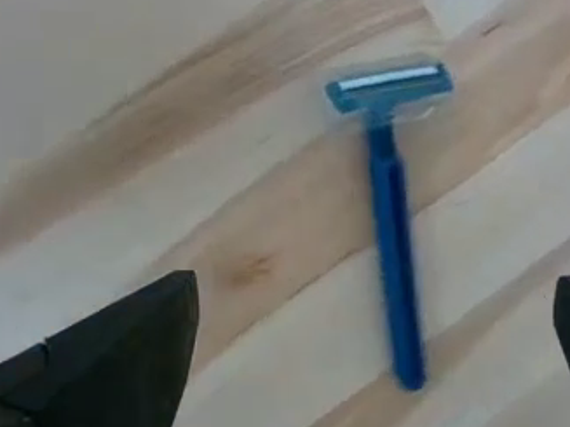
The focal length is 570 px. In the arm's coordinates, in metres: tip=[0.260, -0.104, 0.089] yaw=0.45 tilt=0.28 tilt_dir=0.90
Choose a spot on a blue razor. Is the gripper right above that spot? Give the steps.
Blue razor: pixel (370, 94)
Spot straight below the gripper: (291, 198)
Gap right in the picture ~ 0.021 m
Gap up in the picture ~ 0.035 m
Picture right, in the arm's axes = (cos(yaw), sin(yaw)) = (cos(0.45), sin(0.45)) = (0.900, 0.435)
Picture up, in the arm's axes = (-sin(yaw), cos(yaw)) = (-0.435, 0.900)
Move = gap right * picture right + gap up * picture up = 0.021 * (0.900, 0.435) + 0.035 * (-0.435, 0.900) = (0.004, 0.041) m
New position = tip + move = (0.260, -0.104) + (0.004, 0.041) = (0.264, -0.063) m
Distance to move = sqrt(0.004**2 + 0.041**2) = 0.041 m
Lined up (within 0.02 m)? 0.041 >= 0.02, so no
